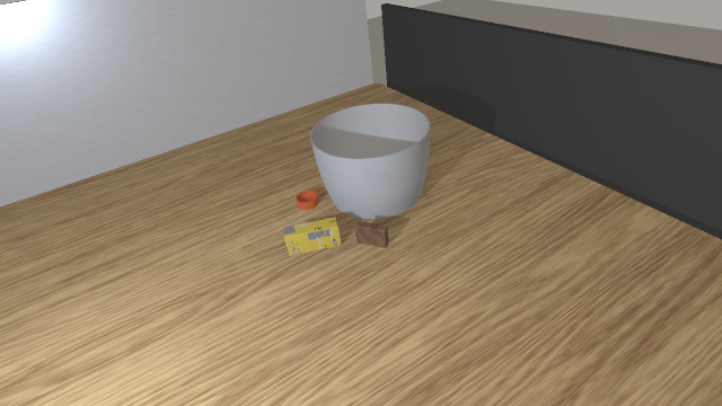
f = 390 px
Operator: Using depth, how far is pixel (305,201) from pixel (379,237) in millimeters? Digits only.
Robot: 206
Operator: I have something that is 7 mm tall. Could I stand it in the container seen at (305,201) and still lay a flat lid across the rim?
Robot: yes
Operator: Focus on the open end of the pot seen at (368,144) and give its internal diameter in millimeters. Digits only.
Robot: 212
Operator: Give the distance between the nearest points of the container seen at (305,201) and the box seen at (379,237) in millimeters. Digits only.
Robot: 132
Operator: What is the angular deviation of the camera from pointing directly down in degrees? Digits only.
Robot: 53
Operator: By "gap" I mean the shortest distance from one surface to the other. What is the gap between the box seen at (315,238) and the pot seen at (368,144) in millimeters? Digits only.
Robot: 44
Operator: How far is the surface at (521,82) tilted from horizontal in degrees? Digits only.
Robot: 90
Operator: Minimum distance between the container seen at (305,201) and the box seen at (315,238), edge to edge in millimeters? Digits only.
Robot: 90
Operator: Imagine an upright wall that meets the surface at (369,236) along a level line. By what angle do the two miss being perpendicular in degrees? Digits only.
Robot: 90
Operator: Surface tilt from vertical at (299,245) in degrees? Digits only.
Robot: 0
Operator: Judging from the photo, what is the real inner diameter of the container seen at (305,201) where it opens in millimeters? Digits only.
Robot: 38
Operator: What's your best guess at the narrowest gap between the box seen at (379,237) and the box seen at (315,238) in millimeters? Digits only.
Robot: 27
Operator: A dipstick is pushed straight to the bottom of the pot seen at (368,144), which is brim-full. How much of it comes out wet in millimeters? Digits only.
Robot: 136
